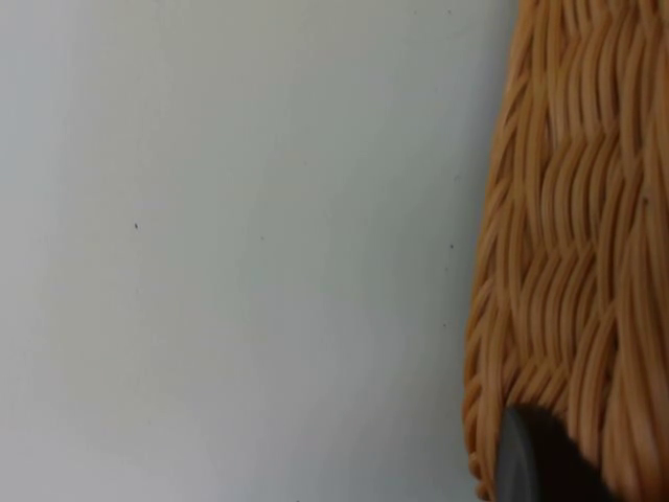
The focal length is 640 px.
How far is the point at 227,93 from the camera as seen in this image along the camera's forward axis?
185 mm

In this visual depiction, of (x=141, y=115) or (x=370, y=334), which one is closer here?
(x=141, y=115)

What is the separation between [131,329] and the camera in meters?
0.17

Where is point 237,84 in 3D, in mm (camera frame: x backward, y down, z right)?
(-187, -52, -29)

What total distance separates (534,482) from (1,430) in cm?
12.4

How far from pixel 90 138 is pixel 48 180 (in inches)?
0.59

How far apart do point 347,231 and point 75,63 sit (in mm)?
91

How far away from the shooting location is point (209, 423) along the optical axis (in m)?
0.18

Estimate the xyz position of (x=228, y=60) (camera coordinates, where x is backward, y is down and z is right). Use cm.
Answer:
(-18.5, -5.8, -3.2)

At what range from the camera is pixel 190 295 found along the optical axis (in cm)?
18.0

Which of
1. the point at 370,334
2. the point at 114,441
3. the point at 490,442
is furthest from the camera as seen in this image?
the point at 370,334

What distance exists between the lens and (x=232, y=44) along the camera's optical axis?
0.18 metres

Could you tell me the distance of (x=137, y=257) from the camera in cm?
17.1

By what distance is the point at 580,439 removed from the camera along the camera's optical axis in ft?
0.33

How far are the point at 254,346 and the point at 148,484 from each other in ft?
0.15

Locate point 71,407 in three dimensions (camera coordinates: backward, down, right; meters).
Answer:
(-0.162, 0.036, -0.067)

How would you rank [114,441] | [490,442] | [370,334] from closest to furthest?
[490,442], [114,441], [370,334]

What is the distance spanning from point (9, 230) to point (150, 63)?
0.185 feet

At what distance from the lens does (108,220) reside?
167mm

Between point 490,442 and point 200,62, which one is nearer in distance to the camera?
point 490,442

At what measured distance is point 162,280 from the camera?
0.17 m

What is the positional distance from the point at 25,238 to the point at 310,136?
87mm
